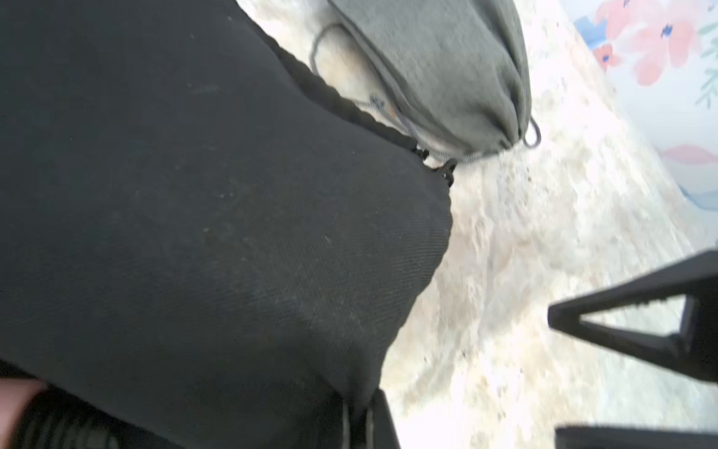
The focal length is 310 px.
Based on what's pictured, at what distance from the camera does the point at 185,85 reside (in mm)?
132

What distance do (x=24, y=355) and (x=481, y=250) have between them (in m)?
0.263

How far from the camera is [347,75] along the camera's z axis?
25.7 centimetres

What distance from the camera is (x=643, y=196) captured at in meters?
0.381

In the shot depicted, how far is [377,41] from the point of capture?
230 millimetres

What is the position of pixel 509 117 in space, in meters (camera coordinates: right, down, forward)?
(0.120, -0.079, 0.248)

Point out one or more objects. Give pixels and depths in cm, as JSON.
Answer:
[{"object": "grey drawstring pouch", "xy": [436, 44], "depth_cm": 23.0}]

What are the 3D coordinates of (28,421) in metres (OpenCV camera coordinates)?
(-0.120, 0.067, 0.109)

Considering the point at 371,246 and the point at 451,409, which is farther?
the point at 451,409

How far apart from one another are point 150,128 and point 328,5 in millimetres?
220

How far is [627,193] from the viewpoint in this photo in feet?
1.215

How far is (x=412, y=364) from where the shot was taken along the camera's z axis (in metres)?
0.202

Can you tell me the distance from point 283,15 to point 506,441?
343 mm

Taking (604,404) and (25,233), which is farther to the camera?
(604,404)

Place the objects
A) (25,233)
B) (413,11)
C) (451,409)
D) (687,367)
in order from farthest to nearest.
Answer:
(413,11) > (451,409) > (687,367) > (25,233)

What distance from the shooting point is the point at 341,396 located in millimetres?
87

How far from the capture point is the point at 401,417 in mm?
188

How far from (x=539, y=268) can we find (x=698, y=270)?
0.136m
